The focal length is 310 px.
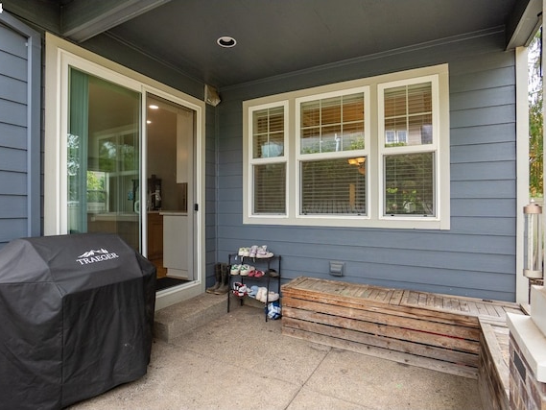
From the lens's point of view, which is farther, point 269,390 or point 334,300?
point 334,300

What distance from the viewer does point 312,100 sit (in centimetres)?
348

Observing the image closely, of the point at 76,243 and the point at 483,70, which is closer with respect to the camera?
the point at 76,243

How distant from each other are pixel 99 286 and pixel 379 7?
111 inches

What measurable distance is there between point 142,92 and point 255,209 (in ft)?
5.86

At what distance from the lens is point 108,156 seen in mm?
2752

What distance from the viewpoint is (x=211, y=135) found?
13.0ft

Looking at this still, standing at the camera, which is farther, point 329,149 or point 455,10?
point 329,149

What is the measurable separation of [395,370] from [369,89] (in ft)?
8.42

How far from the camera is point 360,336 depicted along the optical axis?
2626 millimetres

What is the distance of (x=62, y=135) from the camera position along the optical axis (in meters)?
2.39

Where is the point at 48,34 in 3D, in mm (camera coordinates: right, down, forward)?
(-1704, -1295, 2297)

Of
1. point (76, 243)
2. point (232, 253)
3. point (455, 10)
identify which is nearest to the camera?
point (76, 243)

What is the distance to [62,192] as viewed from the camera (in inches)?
94.1

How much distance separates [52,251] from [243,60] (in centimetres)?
253

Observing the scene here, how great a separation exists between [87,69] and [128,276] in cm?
182

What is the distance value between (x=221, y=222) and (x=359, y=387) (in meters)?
2.50

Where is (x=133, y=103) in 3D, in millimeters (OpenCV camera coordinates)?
(-1365, -996, 2987)

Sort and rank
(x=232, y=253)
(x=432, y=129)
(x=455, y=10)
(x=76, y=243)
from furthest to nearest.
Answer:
(x=232, y=253), (x=432, y=129), (x=455, y=10), (x=76, y=243)

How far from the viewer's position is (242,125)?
153 inches

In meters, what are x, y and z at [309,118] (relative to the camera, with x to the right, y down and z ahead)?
(0.41, -0.98, 3.51)

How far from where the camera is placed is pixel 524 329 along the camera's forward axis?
3.79ft

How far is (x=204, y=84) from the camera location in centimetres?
383
